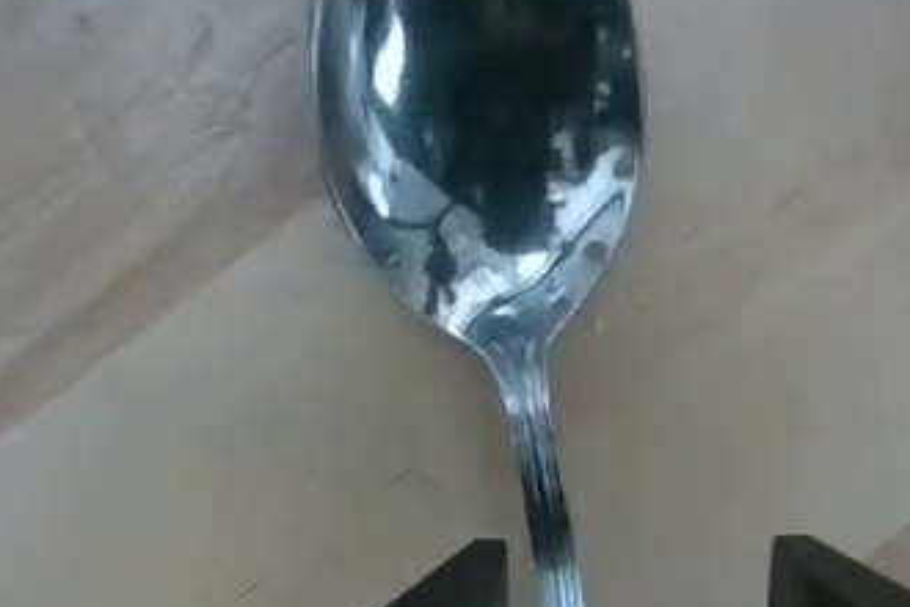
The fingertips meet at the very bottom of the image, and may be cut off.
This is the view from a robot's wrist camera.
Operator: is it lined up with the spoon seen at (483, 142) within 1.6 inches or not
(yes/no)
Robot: no
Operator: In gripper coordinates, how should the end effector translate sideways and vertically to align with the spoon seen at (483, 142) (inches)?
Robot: left: 0.8 inches; up: 2.0 inches
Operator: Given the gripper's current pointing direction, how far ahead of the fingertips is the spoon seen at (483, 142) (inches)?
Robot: roughly 0.6 inches
